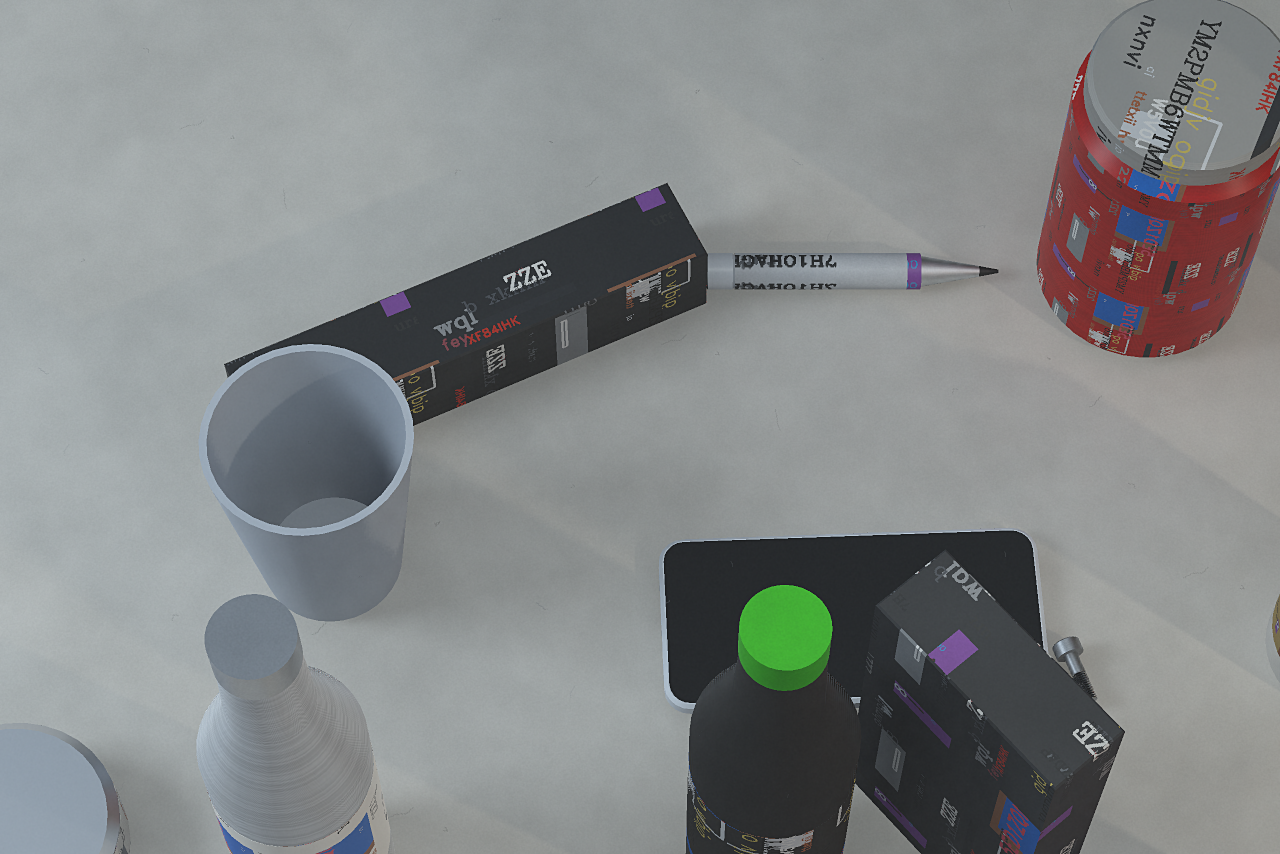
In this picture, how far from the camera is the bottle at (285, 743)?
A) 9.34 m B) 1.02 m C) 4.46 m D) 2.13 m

B)

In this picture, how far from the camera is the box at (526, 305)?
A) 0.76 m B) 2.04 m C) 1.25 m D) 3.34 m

C)

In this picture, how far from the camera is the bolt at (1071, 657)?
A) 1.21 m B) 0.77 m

A)

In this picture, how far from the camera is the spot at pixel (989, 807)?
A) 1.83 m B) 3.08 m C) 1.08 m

C)

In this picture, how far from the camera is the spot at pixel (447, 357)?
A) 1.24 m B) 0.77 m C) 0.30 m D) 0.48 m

A)

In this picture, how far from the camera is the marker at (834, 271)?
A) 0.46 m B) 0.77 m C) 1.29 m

C)

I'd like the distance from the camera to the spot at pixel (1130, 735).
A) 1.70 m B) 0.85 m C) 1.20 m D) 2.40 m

C)

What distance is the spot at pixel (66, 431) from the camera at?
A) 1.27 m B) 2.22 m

A)

